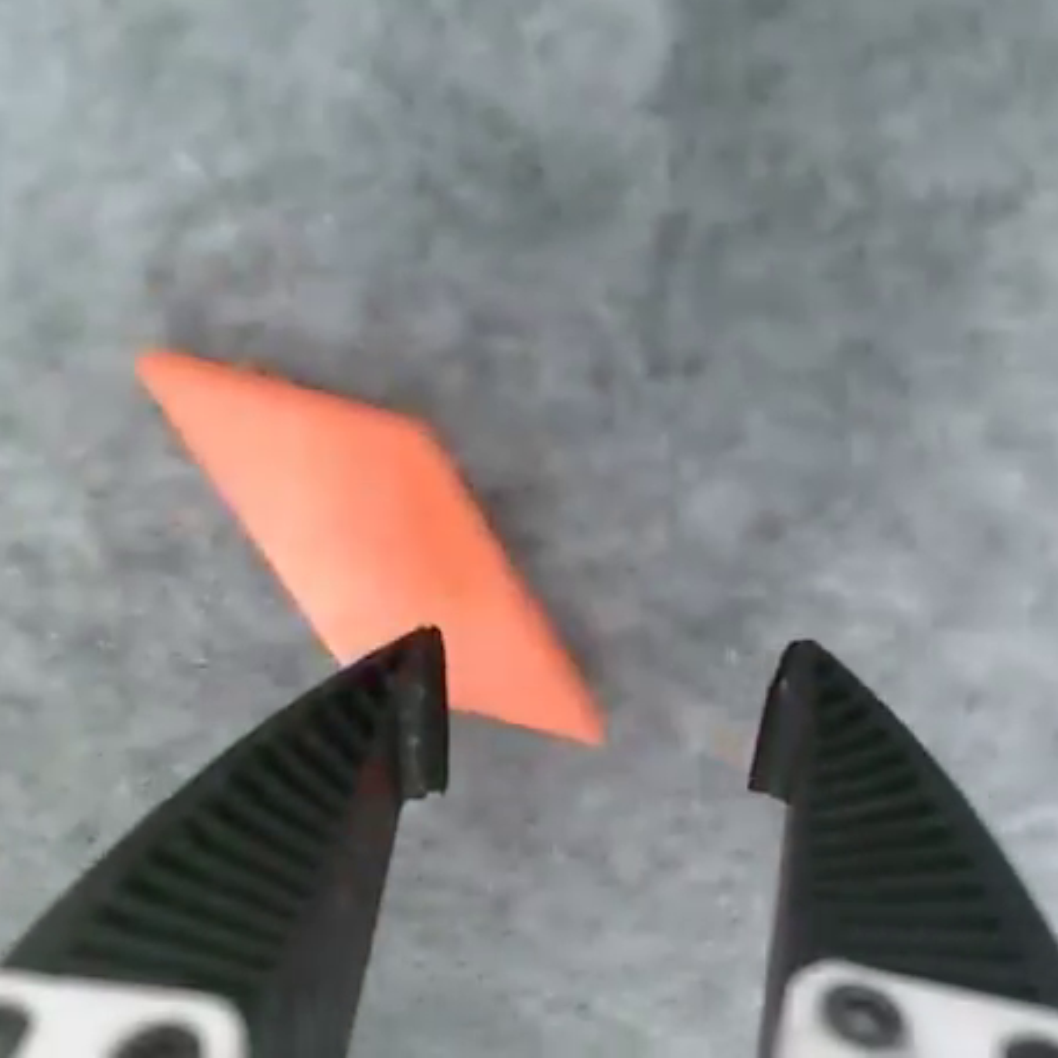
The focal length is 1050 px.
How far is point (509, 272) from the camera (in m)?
0.13
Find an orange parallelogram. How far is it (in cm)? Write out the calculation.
Position in the image: (370, 537)
Edge pixels: (295, 602), (465, 485)
Apparent size = sqrt((465 - 295)^2 + (602 - 485)^2) = 206 px
Physical size ≈ 2.9 cm
Distance = focal length * physical size / apparent size = 1050 * 2.9 / 206 = 14.8 cm
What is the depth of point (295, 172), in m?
0.13
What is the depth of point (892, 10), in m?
0.12
